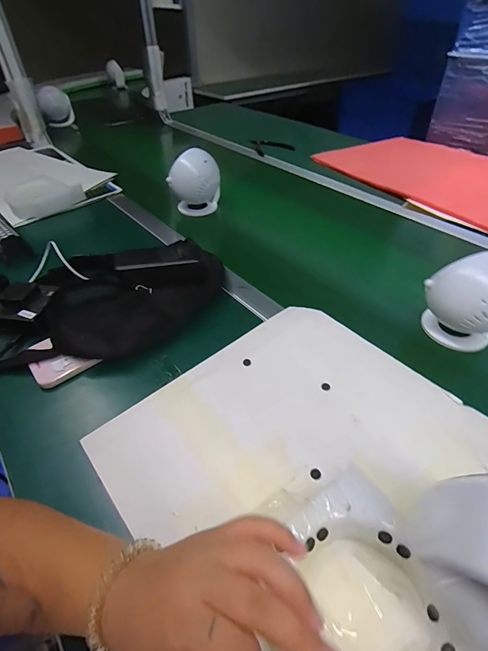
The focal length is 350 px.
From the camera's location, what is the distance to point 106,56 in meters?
2.13

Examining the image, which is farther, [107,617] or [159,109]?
[159,109]

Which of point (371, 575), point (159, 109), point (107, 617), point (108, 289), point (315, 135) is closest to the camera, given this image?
point (107, 617)

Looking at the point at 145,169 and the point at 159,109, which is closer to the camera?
the point at 159,109

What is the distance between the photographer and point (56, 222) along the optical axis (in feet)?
2.49

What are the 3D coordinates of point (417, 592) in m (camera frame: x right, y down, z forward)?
(0.131, 0.201, 0.261)

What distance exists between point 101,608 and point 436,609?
0.753 ft

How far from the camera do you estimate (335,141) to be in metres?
1.09

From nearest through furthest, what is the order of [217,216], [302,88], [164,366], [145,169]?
[164,366] < [217,216] < [145,169] < [302,88]

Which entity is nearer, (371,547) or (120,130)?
(371,547)

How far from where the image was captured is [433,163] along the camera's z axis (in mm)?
957

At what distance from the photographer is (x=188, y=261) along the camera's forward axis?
1.730ft

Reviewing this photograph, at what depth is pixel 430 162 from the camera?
96.0cm

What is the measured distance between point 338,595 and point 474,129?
3.886ft

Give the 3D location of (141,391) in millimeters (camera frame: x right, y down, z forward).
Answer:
(-124, 80, 419)

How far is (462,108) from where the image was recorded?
969 mm

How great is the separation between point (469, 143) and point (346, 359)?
0.95 meters

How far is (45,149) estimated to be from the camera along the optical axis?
1.08m

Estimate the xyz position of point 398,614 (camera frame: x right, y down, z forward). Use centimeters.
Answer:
(11.6, 21.7, 26.2)

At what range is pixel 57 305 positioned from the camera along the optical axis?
1.621 feet

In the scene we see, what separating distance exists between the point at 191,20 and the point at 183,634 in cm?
253.1

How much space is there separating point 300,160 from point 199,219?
0.46 m

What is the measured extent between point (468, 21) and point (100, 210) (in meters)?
1.04
